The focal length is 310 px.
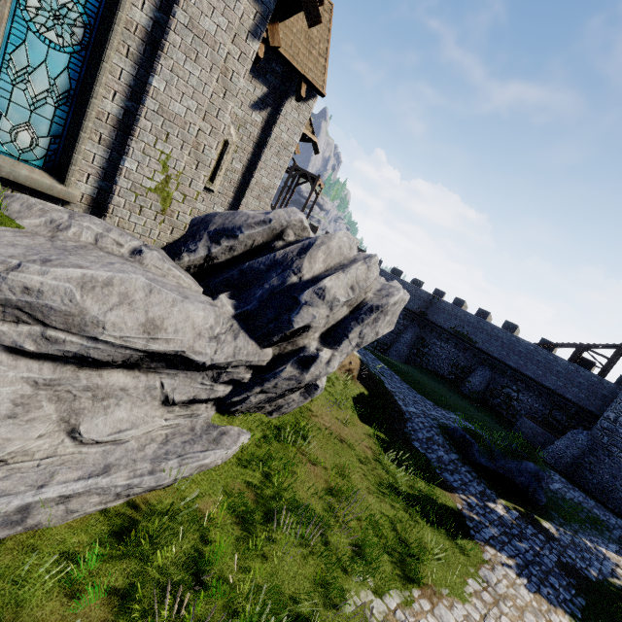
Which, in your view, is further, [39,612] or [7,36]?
[7,36]

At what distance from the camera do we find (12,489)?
399 centimetres

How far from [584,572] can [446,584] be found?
7.07 metres

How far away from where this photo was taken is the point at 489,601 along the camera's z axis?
7.82 meters

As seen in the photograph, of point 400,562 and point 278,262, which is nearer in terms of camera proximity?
point 278,262

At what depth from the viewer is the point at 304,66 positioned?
9.29 meters

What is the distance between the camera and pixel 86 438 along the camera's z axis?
481 cm

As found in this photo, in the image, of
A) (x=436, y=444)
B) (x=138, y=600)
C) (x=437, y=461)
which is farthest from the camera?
(x=436, y=444)

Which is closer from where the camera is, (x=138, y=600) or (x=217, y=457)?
(x=138, y=600)

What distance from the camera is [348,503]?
25.5ft

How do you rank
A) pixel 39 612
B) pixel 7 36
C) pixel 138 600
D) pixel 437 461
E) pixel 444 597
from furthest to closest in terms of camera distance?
1. pixel 437 461
2. pixel 444 597
3. pixel 7 36
4. pixel 138 600
5. pixel 39 612

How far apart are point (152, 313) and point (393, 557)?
785cm

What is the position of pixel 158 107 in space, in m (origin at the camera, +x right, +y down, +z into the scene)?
(-2.78, -3.72, 5.68)

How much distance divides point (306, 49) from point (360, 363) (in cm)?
1236

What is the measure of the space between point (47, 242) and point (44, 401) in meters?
2.30

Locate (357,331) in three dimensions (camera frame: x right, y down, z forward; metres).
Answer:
(1.14, 0.51, 7.66)

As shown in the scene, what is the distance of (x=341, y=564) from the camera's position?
6.20 m

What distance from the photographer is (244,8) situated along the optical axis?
19.2 ft

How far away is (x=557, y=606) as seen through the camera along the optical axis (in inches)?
341

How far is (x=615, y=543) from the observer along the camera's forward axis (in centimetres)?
1445

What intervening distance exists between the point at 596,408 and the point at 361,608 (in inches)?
1026

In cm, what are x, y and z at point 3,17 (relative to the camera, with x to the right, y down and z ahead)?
(-448, -428, 453)

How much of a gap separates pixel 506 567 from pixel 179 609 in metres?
9.55
